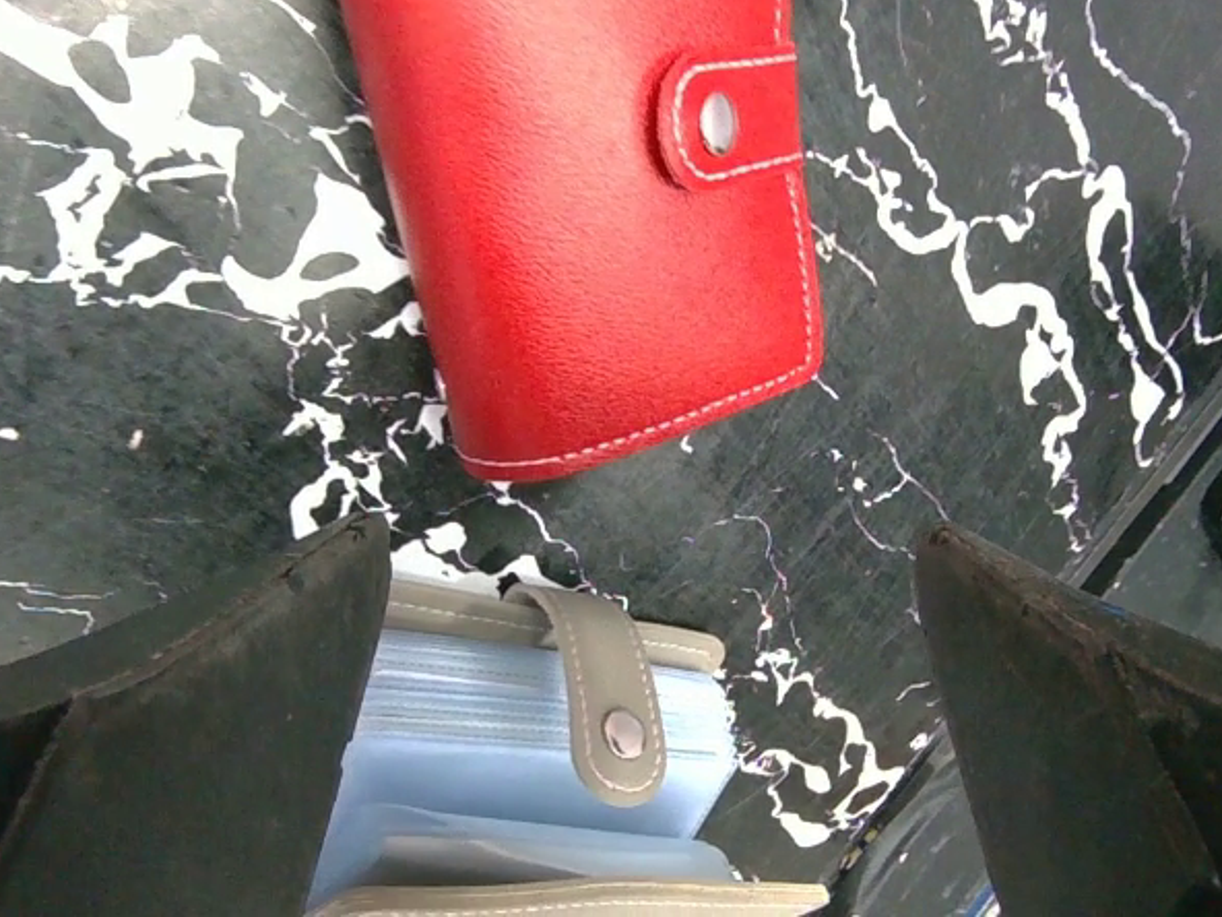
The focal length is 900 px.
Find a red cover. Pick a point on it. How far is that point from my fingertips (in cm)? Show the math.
Where the fingertips would meet: pixel (648, 536), depth: about 14.9 cm
Red cover: pixel (609, 246), depth: about 14.3 cm
Ahead = object depth - fingertip depth = 14.3 - 14.9 = -0.6 cm
Right of the fingertips: about -0.6 cm
Down from the fingertips: about -4.7 cm
Total distance = sqrt(ahead^2 + right^2 + down^2) = sqrt((-0.6)^2 + (-0.6)^2 + (-4.7)^2) = 4.8 cm
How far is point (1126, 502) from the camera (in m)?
0.31
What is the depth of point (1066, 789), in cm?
9.5
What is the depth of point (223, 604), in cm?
10.2
